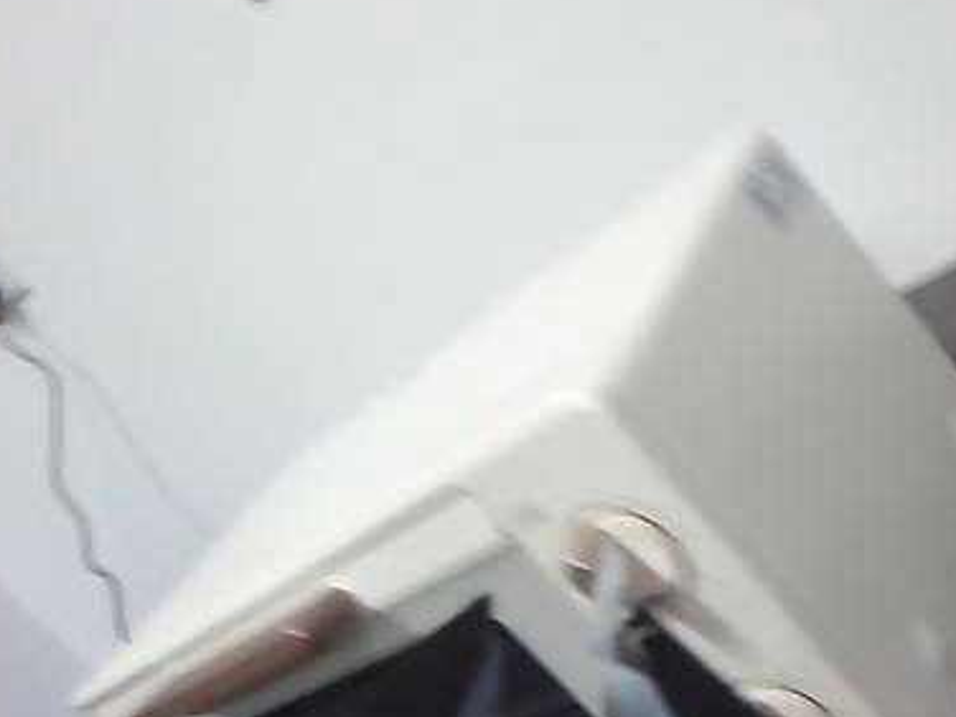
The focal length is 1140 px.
How far away along the pointing direction is the oven at pixel 743,458 from the gripper fingertips?
A: 8.2 inches
B: 4.4 inches
C: 15.3 inches
D: 28.6 inches
Answer:
A
Which way, and how far, should the hand shift sideways to be centered on the oven at pixel 743,458?
A: 2.3 inches left
B: 2.3 inches right
Answer:
B
